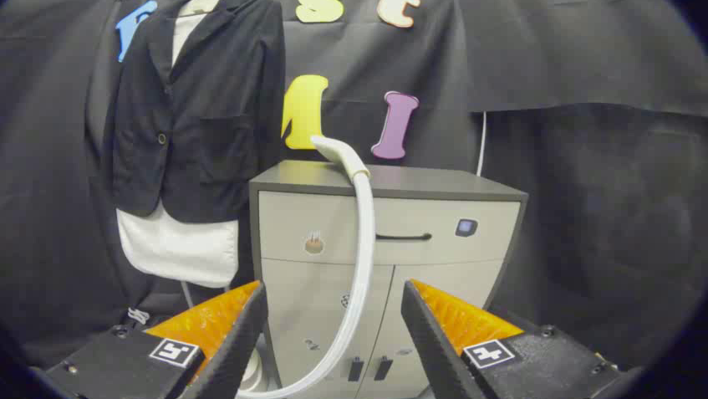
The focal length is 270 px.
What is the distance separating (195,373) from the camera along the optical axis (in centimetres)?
5.9

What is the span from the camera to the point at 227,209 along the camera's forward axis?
50.0 centimetres

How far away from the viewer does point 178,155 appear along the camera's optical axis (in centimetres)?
46.8

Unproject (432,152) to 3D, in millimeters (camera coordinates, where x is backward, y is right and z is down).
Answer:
(-1055, 317, -213)

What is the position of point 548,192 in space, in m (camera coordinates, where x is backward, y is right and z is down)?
(-0.753, 0.657, -0.017)

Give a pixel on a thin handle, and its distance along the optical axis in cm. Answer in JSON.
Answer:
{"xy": [404, 238], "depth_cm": 47.1}

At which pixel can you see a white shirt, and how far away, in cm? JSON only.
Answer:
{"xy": [178, 248], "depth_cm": 48.7}

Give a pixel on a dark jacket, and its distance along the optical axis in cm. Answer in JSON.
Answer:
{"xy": [200, 109], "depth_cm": 46.0}

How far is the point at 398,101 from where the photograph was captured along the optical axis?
38.76 inches

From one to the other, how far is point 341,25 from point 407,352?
48.75 inches

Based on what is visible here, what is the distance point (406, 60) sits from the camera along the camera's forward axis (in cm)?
92.8

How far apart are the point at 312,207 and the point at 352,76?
70.0 centimetres

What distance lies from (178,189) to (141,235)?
16.8cm

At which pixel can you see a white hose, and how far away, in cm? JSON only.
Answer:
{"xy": [361, 269], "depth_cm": 36.9}

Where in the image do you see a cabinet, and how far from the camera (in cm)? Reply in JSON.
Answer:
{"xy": [450, 269], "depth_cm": 51.0}

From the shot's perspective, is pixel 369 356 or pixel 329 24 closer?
pixel 369 356

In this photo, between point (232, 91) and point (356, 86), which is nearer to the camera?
point (232, 91)

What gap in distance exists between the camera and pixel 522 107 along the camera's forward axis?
0.722m

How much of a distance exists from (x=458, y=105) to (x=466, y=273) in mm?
787

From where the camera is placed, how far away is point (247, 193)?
0.515 m

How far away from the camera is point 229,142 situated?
18.88 inches

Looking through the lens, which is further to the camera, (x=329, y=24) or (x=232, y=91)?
(x=329, y=24)
